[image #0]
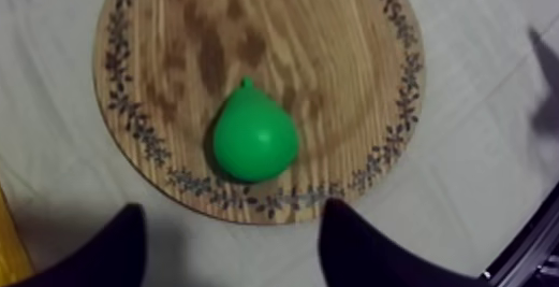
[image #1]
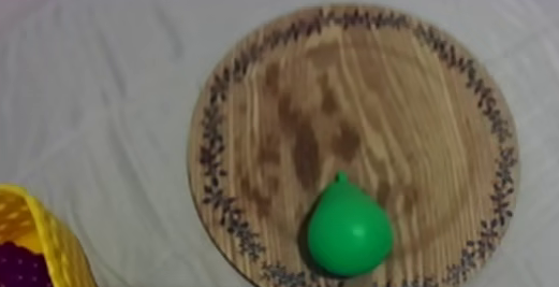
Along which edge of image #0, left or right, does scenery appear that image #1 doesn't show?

Right.

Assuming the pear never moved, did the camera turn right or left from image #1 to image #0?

Right.

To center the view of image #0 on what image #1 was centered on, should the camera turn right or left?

Left.

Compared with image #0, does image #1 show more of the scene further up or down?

Up.

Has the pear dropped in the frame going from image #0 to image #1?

Yes.

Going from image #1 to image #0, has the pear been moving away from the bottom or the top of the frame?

The bottom.

